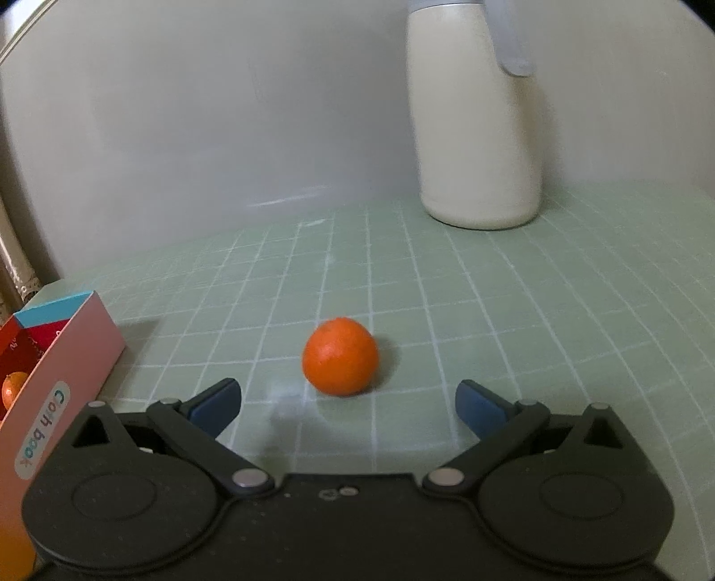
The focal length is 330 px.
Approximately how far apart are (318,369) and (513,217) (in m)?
0.227

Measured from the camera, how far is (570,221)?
0.272m

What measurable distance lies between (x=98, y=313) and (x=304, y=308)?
166 mm

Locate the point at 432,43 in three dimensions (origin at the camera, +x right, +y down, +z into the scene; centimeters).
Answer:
(6.8, -21.0, 20.0)

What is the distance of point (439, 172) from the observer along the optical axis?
0.272m

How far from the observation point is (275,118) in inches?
13.73

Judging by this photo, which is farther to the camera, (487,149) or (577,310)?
(487,149)

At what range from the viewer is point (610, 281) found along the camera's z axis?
0.192m

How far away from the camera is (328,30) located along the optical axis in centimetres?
28.2

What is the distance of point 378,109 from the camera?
13.28 inches

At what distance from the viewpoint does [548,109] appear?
1.004 ft

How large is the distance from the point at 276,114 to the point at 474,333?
0.334m

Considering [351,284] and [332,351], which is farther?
[351,284]

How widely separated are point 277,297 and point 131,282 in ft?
0.769

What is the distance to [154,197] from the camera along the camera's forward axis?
412mm

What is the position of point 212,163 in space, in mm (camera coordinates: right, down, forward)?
(-178, -185, 383)

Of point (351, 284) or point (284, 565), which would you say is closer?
point (284, 565)

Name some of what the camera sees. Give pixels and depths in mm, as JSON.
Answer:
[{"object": "loose orange", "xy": [340, 356], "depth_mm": 150}, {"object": "white jug", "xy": [477, 120], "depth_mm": 221}, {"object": "green tabletop", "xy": [515, 321], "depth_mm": 184}]
